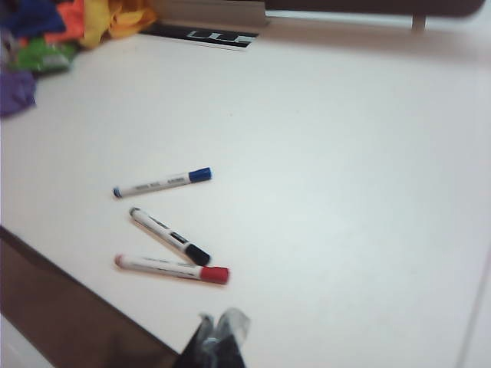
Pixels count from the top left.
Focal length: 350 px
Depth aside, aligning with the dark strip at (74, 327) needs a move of 196 mm to the left and 268 mm down.
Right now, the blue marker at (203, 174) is 419 mm from the gripper tips.
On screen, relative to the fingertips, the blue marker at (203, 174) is higher.
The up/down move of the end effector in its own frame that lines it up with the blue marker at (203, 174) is 173 mm down.
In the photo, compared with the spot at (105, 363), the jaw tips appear higher.
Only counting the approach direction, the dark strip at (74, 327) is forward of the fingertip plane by 188 mm.
